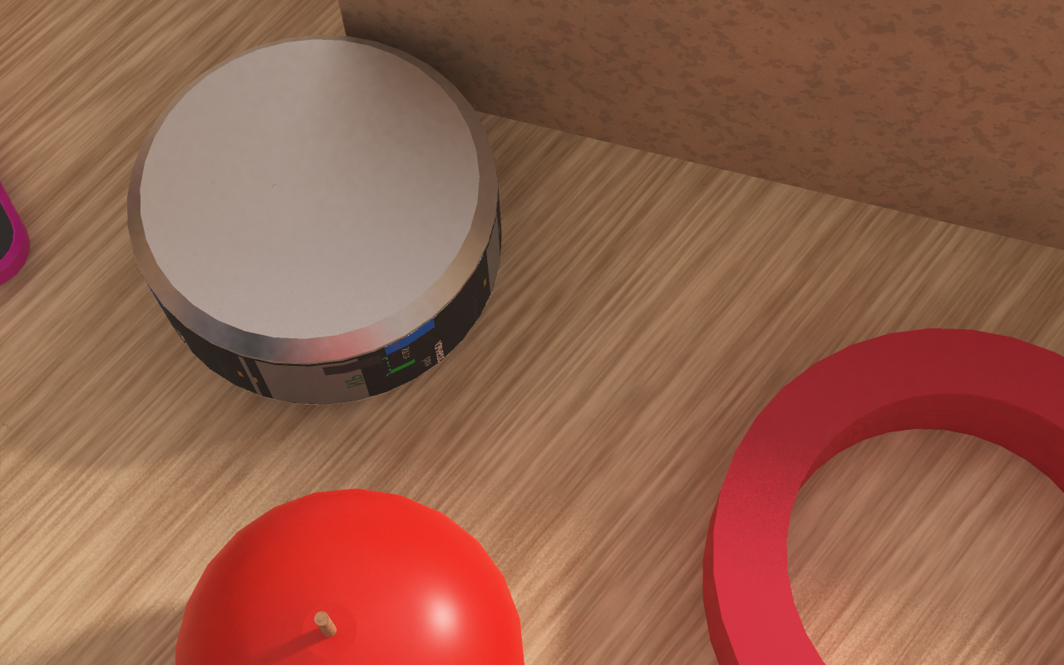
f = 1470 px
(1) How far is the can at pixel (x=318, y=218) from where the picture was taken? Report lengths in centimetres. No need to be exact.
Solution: 33
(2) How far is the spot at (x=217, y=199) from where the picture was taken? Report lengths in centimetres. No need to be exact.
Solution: 33
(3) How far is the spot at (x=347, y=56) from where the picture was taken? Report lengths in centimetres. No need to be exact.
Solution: 35
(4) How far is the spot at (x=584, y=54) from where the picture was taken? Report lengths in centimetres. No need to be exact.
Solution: 34
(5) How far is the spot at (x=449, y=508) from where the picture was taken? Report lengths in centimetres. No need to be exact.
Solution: 34
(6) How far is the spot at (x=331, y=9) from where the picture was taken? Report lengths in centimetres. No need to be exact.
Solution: 39
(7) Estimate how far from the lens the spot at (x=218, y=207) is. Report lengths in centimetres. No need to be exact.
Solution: 33
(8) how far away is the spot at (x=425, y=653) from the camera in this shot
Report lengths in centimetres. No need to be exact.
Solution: 27
